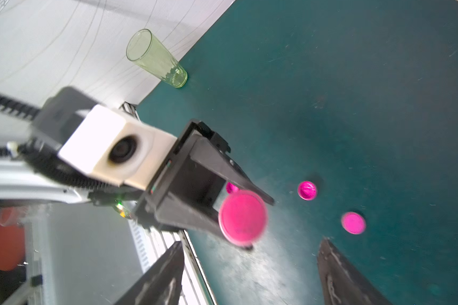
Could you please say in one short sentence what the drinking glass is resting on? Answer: The drinking glass is resting on the dark green surface.
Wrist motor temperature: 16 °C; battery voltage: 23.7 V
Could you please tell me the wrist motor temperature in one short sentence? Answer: The wrist motor temperature is 16 °C.
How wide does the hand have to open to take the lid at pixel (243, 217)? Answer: approx. 32 millimetres
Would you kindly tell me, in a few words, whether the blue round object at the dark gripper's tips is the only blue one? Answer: It's pink, not blue.
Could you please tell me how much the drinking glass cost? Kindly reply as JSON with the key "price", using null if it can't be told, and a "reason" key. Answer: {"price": null, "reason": "The photo doesn't show what the glass cost."}
